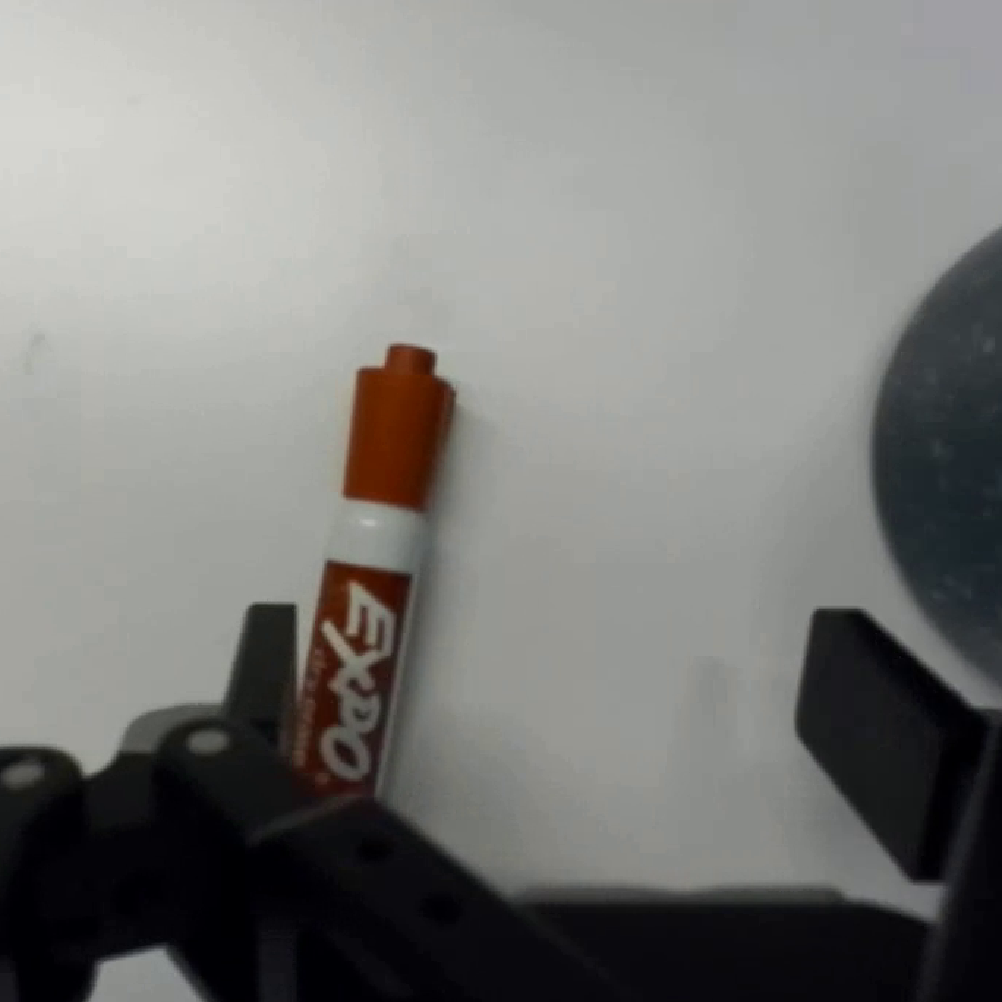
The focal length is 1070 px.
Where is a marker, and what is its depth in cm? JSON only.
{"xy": [400, 400], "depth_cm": 18.9}
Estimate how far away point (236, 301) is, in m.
0.20
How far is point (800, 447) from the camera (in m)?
0.20
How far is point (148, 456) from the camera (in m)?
0.20
